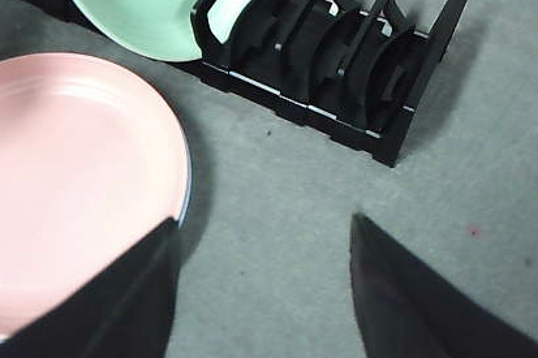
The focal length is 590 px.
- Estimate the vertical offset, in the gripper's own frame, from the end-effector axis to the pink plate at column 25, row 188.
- Move 140 mm down.
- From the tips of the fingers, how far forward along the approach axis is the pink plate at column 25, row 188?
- Around 260 mm forward.
